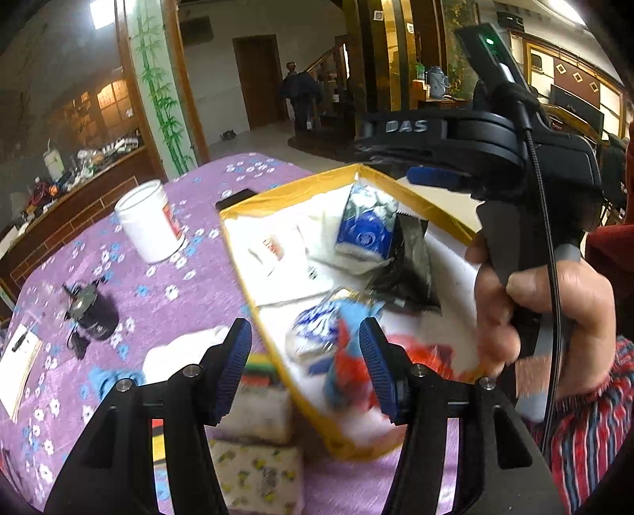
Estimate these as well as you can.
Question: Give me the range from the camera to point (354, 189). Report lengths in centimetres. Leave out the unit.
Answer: 24.5

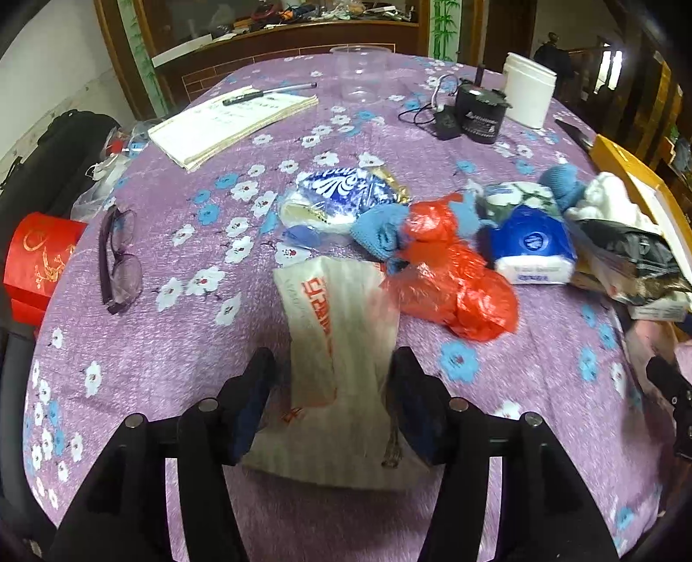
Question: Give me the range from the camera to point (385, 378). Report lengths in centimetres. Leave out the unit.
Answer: 11.0

